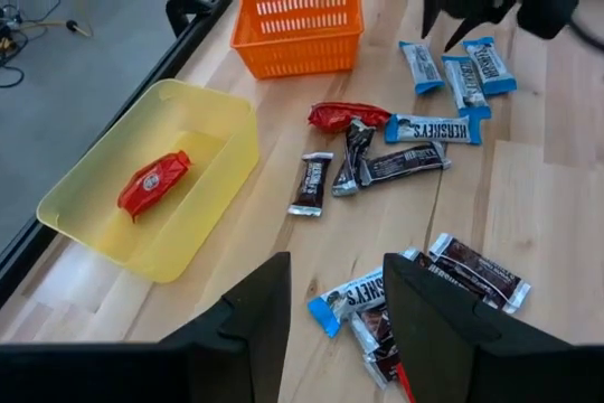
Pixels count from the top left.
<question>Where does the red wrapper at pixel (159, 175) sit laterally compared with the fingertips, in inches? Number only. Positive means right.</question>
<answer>-6</answer>
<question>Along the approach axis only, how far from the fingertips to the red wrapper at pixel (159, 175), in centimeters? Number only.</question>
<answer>26</answer>
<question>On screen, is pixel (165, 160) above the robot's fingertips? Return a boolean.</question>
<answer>true</answer>
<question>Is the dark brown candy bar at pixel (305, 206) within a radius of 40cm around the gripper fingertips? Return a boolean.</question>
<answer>true</answer>
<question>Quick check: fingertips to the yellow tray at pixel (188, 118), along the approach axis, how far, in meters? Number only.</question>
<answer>0.32</answer>
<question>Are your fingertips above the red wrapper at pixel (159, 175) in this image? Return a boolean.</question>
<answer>false</answer>
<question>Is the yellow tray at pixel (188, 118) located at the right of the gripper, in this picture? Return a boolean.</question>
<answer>false</answer>
